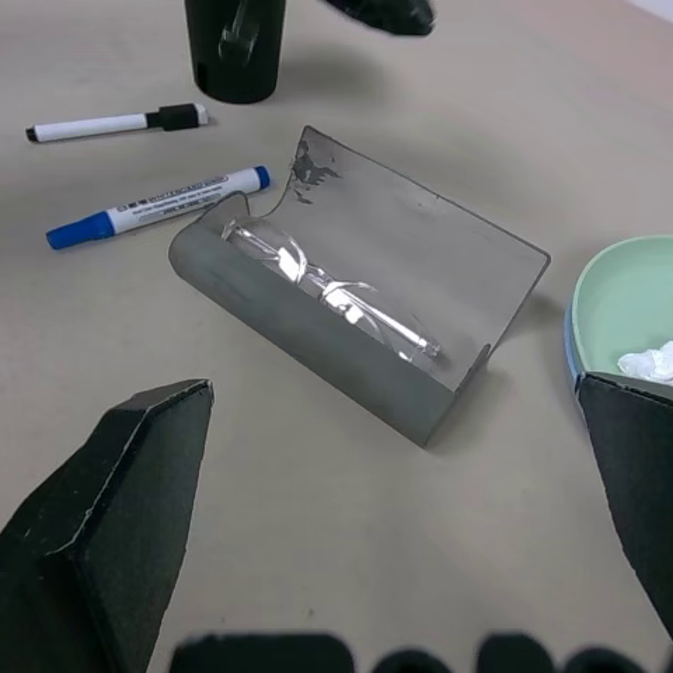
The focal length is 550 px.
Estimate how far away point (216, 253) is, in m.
0.247
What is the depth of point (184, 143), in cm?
31.3
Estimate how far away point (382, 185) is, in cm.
26.3
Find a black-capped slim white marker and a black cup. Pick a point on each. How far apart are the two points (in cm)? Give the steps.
Black-capped slim white marker: pixel (174, 118), depth: about 31.5 cm
Black cup: pixel (233, 34), depth: about 30.3 cm
Gap in the image plane: about 5.5 cm
Depth gap = 31.5 - 30.3 = 1.2 cm
Distance = sqrt(gap in the image plane^2 + depth gap^2) = sqrt(5.5^2 + 1.2^2) = 5.6 cm
